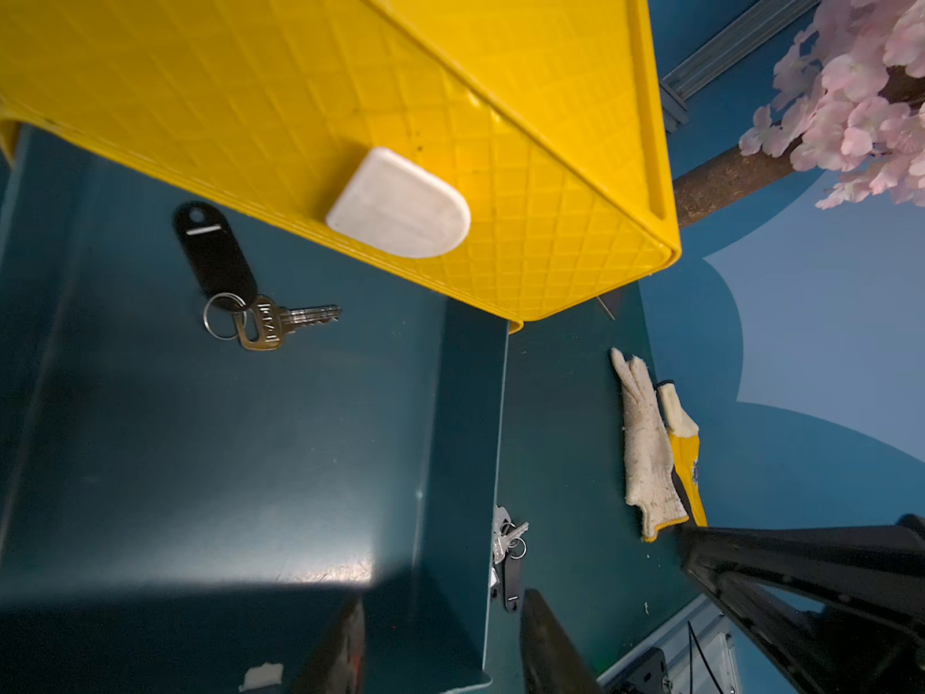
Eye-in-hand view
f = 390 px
Horizontally speaking, is the dark teal pulled-out drawer located at (x=175, y=487) right of the tool tip?
No.
How far in the gripper's pointing direction does the dark teal pulled-out drawer located at (x=175, y=487) lie beyond the fingertips?
Around 5.9 cm.
